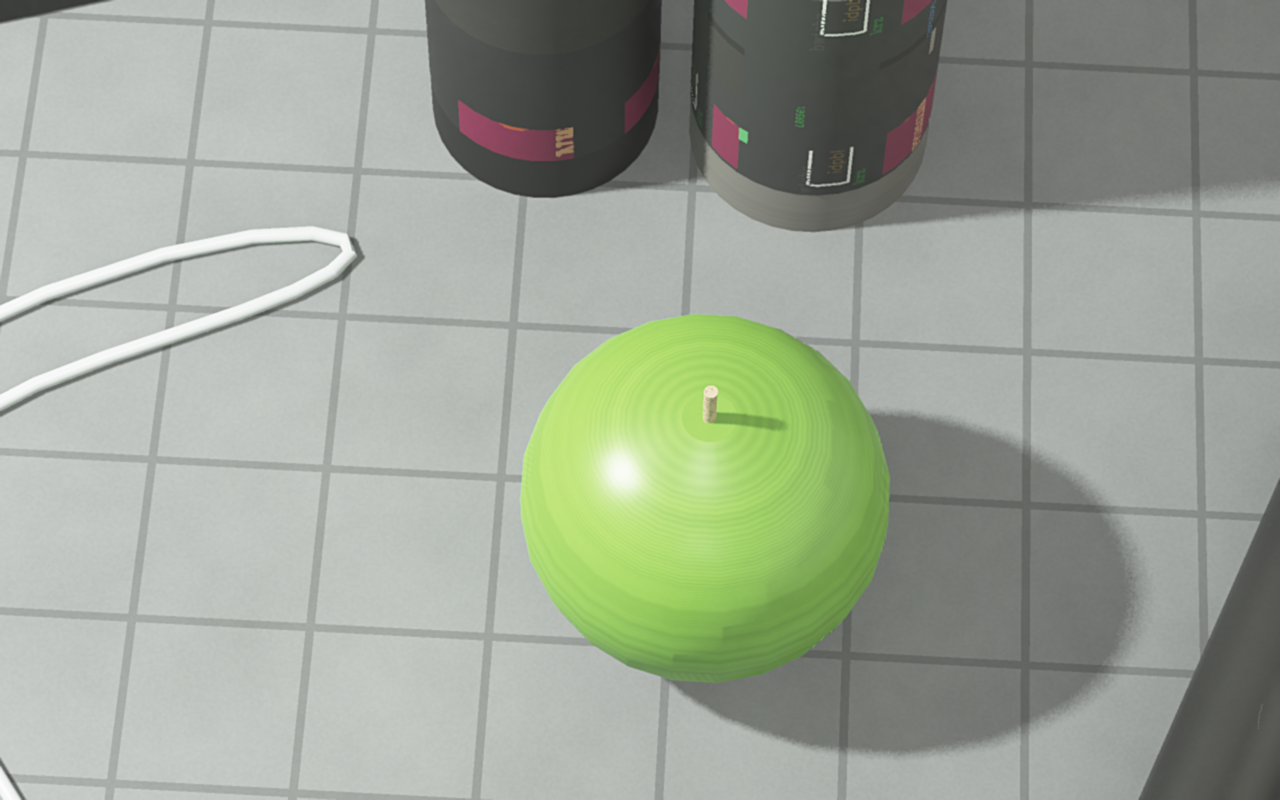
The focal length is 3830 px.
measured depth of the point at 815,488 - 713 millimetres
the point at 766,369 depth - 721 millimetres
camera depth of the point at 672,755 - 752 millimetres
true distance the point at 672,755 to the point at 560,522 - 60 millimetres
